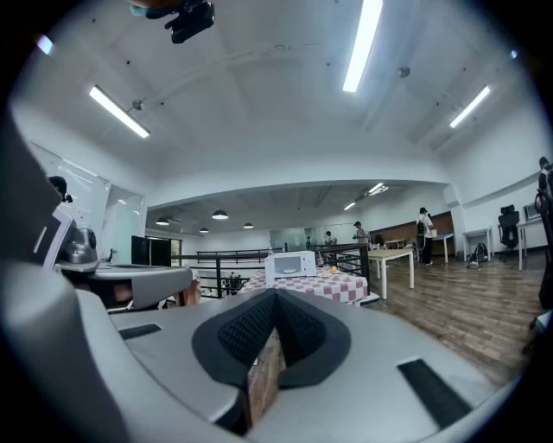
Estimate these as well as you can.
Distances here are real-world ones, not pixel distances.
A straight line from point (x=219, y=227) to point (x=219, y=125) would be 4.39 meters long.
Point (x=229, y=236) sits 5.70 meters from the camera.
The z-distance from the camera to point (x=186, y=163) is 2.45 meters.
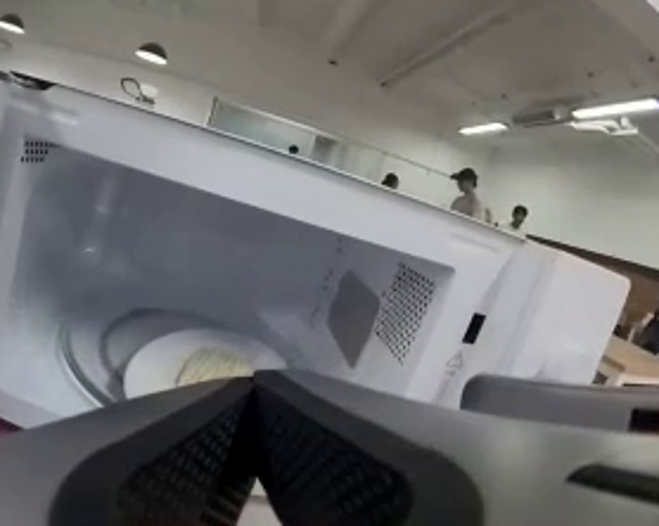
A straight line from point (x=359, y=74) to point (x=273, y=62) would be 1.10 meters long.
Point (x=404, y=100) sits 4.42 meters from the camera.
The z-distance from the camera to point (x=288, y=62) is 3.96 meters.
